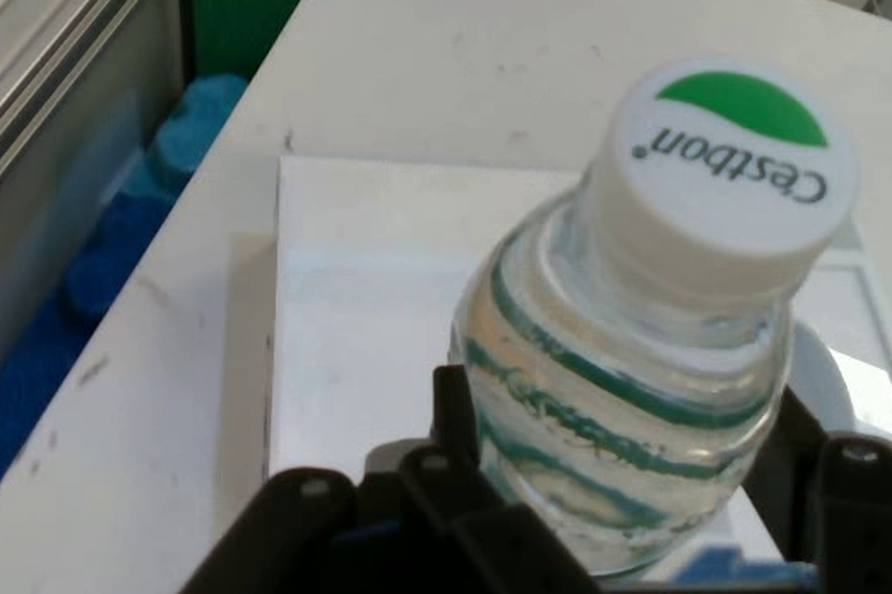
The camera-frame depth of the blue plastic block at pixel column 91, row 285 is 31.5 inches.
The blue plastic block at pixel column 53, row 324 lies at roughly 31.3 inches from the camera.
